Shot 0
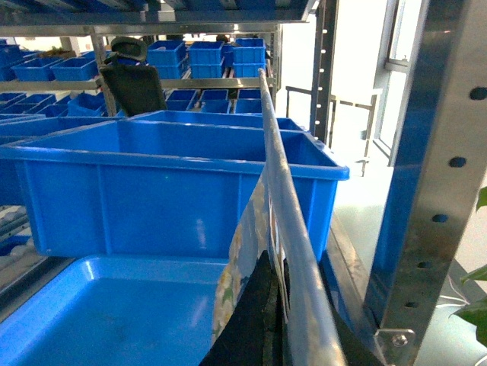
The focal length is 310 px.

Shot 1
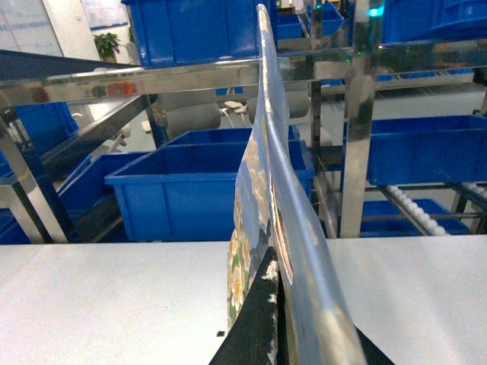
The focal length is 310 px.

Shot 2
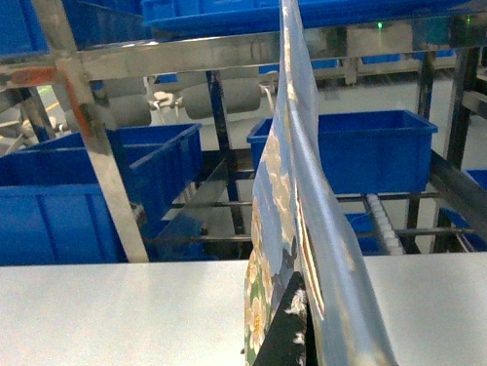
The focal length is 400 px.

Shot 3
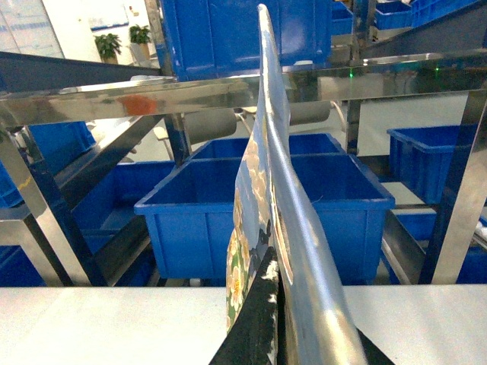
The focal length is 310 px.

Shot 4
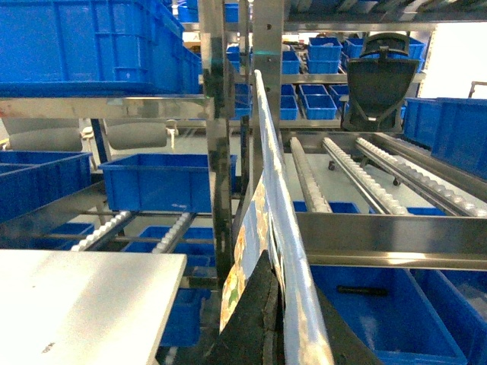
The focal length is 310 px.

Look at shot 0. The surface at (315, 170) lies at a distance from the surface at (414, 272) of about 6.5 inches.
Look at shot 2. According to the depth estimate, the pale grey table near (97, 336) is 21.5 inches from the camera.
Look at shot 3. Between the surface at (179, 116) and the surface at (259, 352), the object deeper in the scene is the surface at (179, 116).
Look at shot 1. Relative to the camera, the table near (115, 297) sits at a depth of 21.5 inches.
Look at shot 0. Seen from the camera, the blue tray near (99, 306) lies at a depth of 15.2 inches.
